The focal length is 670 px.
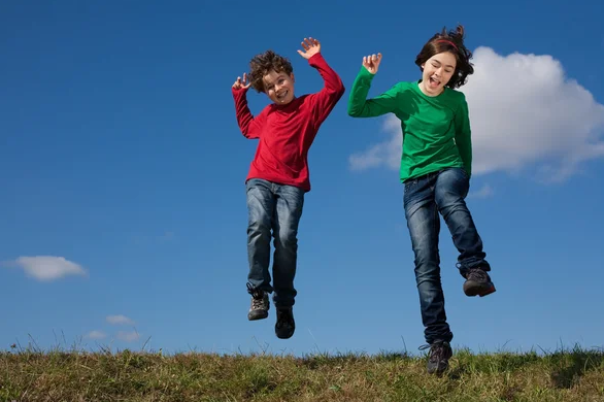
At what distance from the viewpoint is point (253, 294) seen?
24.4ft

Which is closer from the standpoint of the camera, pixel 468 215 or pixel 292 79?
pixel 468 215

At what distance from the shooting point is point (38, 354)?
776cm

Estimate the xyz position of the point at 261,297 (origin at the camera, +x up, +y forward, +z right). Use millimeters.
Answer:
(-1068, 7417, -451)

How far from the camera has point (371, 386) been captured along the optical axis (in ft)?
21.8

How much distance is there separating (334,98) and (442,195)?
1.94 metres

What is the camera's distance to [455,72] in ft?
24.3

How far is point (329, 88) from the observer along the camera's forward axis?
25.6 ft

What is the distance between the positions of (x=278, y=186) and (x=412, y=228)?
5.41 feet

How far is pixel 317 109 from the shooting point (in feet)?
25.7

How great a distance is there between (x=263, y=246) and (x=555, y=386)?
3369mm

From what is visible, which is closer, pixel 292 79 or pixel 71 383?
pixel 71 383

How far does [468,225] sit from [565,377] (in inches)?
83.6

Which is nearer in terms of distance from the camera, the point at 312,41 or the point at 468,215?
the point at 468,215

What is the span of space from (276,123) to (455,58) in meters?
2.16

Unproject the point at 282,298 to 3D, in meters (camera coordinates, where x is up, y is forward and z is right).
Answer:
(-1.12, 7.73, -0.22)

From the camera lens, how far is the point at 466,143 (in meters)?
7.18

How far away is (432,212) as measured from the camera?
6.82 meters

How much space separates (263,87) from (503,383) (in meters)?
4.41

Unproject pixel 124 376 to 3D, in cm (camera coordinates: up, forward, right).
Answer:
(-186, 706, -188)

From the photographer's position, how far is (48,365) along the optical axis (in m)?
7.22
